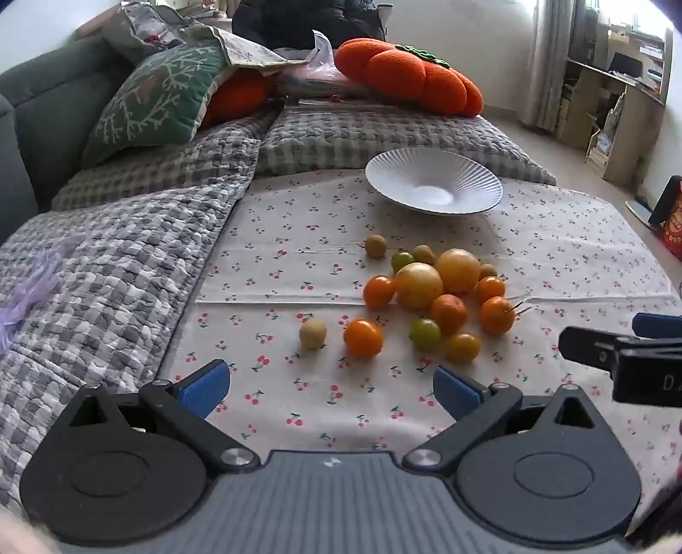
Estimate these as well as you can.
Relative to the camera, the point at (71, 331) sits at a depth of 23.9 centimeters.
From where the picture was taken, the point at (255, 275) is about 37.5 centimeters away.
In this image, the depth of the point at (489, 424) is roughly 6.9 centimeters.
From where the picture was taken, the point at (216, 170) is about 49.1 centimeters away.
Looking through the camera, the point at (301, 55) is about 73.3 centimeters away.
